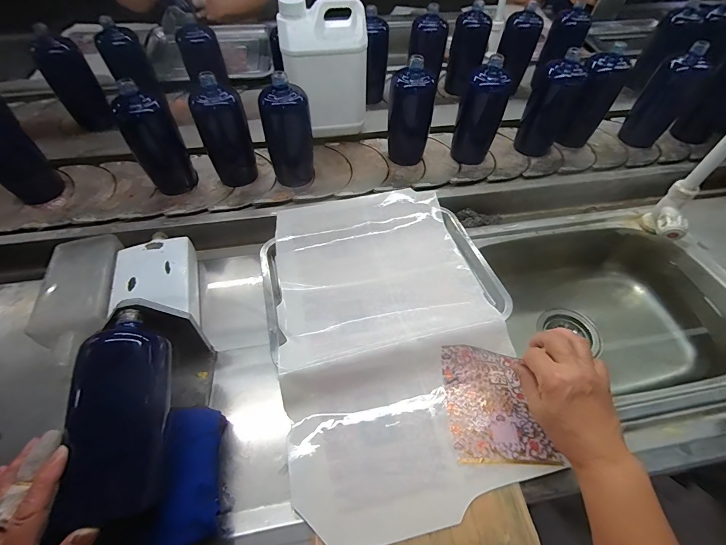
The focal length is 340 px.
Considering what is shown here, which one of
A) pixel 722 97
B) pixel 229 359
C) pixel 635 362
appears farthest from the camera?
pixel 722 97

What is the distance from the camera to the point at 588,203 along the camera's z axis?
703mm

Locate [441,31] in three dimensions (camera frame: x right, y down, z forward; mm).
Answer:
(175, -540, 767)

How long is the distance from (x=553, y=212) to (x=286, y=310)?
0.570 meters

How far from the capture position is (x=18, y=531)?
26.1 cm

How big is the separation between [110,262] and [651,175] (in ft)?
3.290

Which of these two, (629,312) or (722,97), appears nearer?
(629,312)

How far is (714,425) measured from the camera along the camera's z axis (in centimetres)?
42.0

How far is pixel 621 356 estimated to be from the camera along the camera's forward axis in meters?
0.622

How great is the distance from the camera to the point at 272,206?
0.622 metres

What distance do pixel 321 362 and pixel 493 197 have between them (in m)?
0.447

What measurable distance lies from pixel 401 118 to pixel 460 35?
357mm

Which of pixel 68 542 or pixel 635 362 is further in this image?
pixel 635 362

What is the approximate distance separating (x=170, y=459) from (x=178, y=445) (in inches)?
0.54

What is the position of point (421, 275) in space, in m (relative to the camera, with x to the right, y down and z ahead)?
(0.094, 0.005, 0.557)

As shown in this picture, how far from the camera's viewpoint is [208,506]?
0.336 metres

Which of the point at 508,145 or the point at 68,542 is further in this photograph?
the point at 508,145

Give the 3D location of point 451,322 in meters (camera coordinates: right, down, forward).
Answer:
(0.124, 0.070, 0.480)

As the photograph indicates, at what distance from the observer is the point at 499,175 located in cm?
68.5

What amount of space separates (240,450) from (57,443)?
0.171m

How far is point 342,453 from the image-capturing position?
393mm

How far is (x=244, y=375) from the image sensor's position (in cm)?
46.7

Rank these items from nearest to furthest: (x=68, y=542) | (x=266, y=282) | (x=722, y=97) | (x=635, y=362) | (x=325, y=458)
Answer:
(x=68, y=542), (x=325, y=458), (x=266, y=282), (x=635, y=362), (x=722, y=97)
